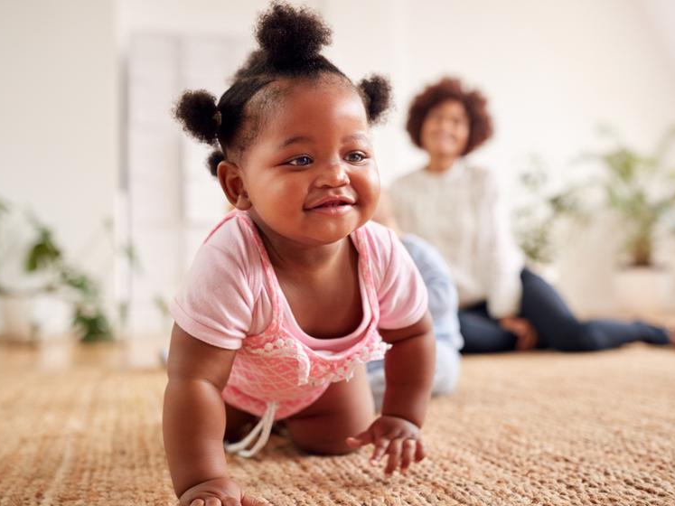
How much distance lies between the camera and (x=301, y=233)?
2.65 feet

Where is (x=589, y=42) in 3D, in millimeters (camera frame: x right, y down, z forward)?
(1682, -1407, 4778)

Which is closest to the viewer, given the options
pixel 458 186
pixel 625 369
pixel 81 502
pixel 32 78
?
pixel 81 502

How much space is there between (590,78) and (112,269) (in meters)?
3.30

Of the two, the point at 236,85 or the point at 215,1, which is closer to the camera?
the point at 236,85

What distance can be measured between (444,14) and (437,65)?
0.34 metres

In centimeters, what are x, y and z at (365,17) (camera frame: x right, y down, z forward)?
(17, -142, 433)

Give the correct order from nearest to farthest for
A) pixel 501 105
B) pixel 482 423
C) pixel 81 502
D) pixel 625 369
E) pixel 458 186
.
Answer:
pixel 81 502 → pixel 482 423 → pixel 625 369 → pixel 458 186 → pixel 501 105

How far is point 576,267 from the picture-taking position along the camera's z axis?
15.5ft

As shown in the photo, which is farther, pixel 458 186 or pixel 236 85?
pixel 458 186

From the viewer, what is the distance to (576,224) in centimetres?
459

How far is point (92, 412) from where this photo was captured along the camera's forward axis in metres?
1.45

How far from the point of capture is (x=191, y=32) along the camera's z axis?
13.7 feet

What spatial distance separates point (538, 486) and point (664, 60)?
4.71 metres

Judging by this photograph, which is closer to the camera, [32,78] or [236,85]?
[236,85]

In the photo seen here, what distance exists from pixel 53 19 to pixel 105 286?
1.45 metres

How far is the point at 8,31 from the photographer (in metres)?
3.78

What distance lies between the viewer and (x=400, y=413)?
3.07 ft

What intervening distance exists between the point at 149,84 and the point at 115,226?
2.81 ft

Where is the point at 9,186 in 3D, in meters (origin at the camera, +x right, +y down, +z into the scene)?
(-1.73, -0.35, 3.77)

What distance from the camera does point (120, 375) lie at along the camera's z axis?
205 centimetres

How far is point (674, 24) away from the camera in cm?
455

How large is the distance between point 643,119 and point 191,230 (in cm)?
311
